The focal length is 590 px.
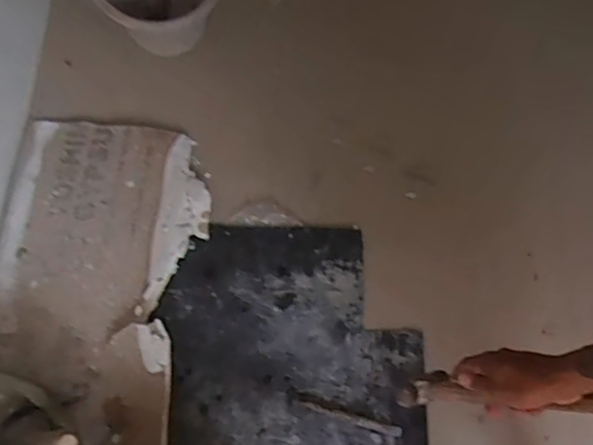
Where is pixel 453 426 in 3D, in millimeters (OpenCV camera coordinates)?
(277, 359, 1014)

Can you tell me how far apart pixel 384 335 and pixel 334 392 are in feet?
0.452

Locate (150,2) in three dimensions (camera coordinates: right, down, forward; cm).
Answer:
(-30.9, -46.8, 128.8)

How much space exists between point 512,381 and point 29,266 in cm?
85.9

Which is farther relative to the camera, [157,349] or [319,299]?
[319,299]

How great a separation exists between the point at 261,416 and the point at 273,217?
372 millimetres

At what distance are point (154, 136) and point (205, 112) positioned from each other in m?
0.156

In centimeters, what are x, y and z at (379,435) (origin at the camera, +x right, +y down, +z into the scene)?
(14.5, 37.2, 101.1)

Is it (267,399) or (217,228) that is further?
(217,228)

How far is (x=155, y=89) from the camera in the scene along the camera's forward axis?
1279mm

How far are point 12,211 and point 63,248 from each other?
125 millimetres

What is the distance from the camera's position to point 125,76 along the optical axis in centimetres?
126.1

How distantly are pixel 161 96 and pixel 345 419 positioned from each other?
767mm

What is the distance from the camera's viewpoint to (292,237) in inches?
45.11

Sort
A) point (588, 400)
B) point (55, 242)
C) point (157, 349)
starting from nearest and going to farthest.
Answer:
point (588, 400), point (157, 349), point (55, 242)

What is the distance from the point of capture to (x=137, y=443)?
95.5 cm

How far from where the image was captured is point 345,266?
44.16 inches

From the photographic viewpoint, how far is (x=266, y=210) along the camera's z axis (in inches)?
45.19

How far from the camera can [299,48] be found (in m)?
1.257

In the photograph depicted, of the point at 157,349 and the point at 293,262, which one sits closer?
the point at 157,349

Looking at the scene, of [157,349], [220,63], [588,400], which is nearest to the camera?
[588,400]

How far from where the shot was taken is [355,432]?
1.013 metres

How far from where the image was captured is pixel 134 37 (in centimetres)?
122.1
